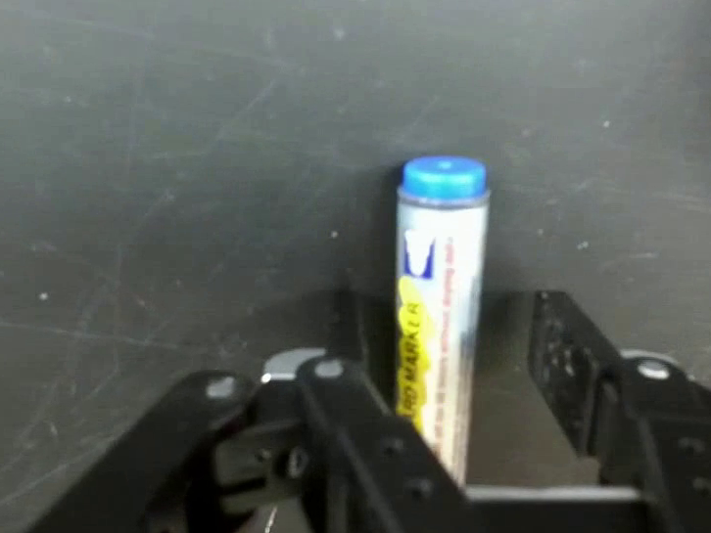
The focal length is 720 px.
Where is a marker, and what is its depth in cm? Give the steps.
Location: (441, 199)
Edge pixels: (397, 318), (477, 320)
Size in pixels = √((477 − 397)² + (320 − 318)²) = 80 px
Physical size ≈ 1.8 cm
Depth = focal length × physical size / size in pixels = 720 × 1.8 / 80 = 16.2 cm
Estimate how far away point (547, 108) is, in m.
0.165
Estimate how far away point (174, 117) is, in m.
0.153
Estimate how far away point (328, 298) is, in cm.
17.3
